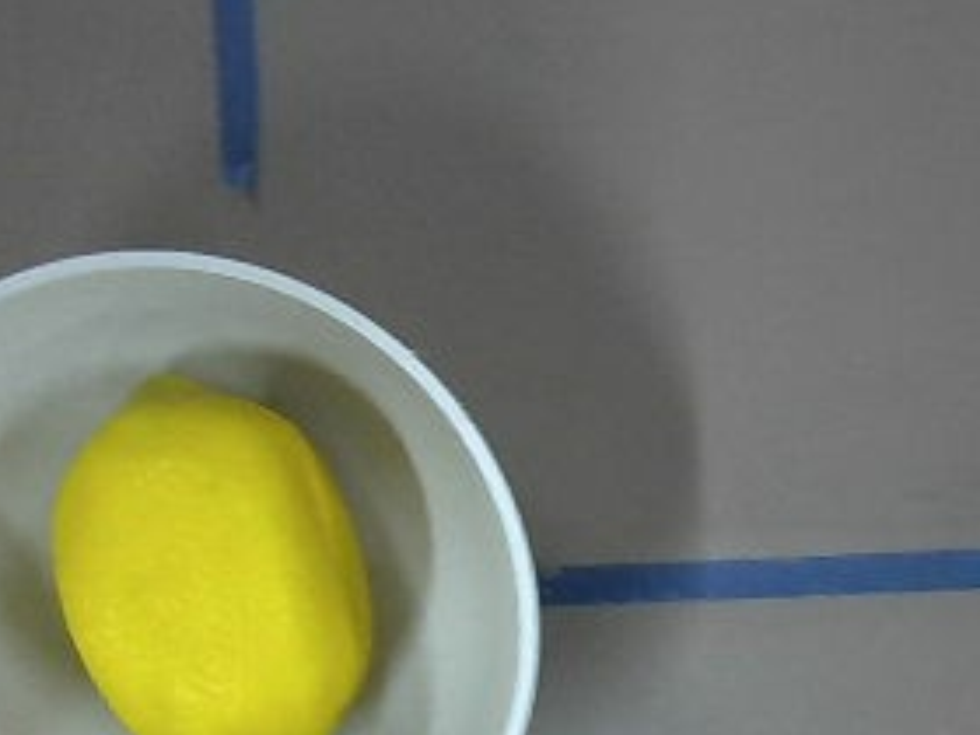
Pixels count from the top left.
### In the real world, how wide is the lemon at pixel (x=211, y=589) (millimeters)?
73

### How far does the lemon at pixel (x=211, y=589) lie from the point of view of this shot (millimeters)?
336

